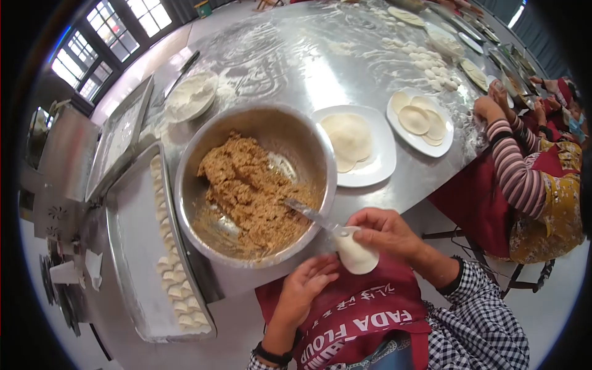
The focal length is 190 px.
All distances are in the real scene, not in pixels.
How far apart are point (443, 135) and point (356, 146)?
23.3cm

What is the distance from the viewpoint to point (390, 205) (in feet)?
1.140

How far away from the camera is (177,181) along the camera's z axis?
0.287m

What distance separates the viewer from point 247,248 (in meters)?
0.298

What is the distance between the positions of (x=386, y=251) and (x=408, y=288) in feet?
0.646

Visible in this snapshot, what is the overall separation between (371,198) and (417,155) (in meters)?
0.149

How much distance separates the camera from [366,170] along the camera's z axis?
348 mm

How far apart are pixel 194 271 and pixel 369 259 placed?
0.352 metres

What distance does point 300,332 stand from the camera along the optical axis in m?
0.315

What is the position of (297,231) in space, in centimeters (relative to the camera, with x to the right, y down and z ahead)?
(-1.5, 6.1, 29.0)

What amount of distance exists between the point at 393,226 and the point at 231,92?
1.554 ft

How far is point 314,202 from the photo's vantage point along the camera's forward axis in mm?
312

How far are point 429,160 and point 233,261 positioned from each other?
1.412 feet

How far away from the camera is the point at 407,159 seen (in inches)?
13.92

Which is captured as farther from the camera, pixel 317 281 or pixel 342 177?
pixel 342 177

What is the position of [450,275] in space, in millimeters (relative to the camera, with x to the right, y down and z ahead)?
(230, 134, 218)

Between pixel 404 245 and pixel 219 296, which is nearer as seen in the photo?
pixel 404 245

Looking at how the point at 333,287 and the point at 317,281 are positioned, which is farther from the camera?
the point at 333,287

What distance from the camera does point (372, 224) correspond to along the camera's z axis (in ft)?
0.874

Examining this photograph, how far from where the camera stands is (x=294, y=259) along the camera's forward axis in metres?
0.336

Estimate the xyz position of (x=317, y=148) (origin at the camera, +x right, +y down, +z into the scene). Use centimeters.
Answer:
(1.6, -7.0, 30.1)
